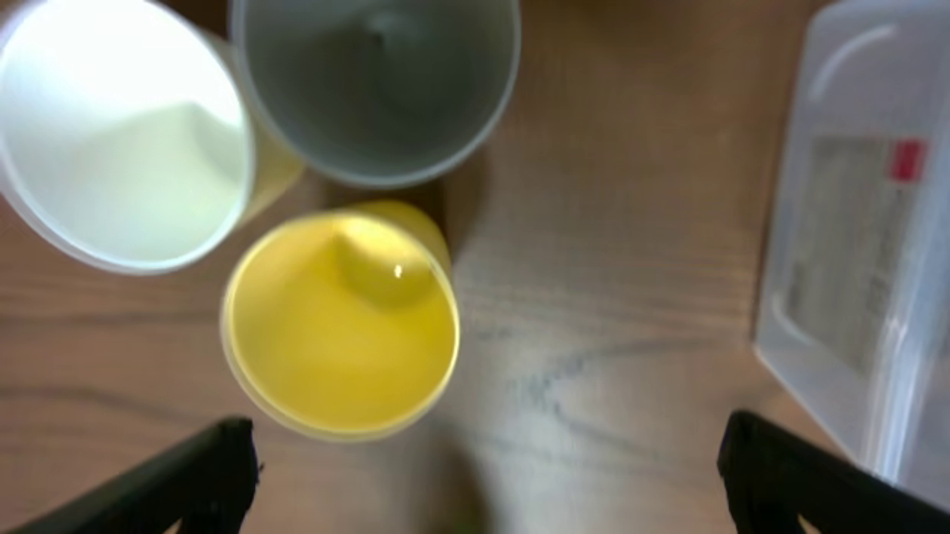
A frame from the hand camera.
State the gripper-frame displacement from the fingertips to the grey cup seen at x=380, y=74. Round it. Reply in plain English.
4 cm left, 6 cm up and 15 cm forward from the fingertips.
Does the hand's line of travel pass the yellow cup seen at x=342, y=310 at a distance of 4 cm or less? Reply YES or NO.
NO
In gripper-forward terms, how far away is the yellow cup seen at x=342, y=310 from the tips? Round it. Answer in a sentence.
The yellow cup seen at x=342, y=310 is 12 cm ahead.
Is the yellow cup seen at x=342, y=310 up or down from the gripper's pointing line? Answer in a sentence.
To aim directly at the yellow cup seen at x=342, y=310, the end effector must shift, in its own frame, down.
